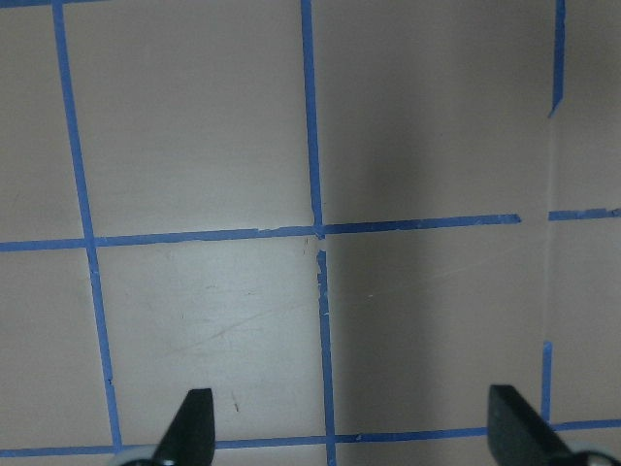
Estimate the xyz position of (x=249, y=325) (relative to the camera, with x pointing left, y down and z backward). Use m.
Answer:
(0.068, 0.097, -0.482)

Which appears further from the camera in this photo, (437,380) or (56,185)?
(437,380)

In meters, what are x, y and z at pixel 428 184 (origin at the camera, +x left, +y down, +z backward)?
(-0.117, -0.051, -0.456)

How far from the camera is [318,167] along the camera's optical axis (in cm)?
45.4

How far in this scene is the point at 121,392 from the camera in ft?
1.626

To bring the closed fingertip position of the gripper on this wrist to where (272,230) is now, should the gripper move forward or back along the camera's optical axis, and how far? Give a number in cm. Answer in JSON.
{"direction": "forward", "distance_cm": 30.4}

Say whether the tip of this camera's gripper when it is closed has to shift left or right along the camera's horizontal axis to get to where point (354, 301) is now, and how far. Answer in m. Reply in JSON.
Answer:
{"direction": "right", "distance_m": 0.032}

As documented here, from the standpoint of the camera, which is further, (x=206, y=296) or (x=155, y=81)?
(x=206, y=296)

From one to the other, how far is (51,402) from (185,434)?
477 millimetres

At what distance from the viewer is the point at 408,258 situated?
1.537 ft

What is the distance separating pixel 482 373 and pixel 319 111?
329 mm

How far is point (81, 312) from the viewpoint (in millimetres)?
480

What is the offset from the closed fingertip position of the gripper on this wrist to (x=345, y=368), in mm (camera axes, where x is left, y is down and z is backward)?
(-23, 88, -330)

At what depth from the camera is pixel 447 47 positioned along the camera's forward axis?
1.424ft

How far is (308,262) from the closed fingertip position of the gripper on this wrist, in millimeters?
312

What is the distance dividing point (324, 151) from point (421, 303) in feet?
0.619

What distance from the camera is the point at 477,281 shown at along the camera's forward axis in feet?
1.548

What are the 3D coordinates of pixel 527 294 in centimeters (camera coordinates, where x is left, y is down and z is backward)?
(-22.6, 6.3, -47.4)

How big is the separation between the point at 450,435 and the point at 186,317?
1.049ft

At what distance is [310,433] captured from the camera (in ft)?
1.652

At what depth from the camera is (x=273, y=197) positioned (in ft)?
1.506

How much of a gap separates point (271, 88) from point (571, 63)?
29.2cm

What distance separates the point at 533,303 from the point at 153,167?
1.372 feet

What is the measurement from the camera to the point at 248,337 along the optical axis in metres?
0.484
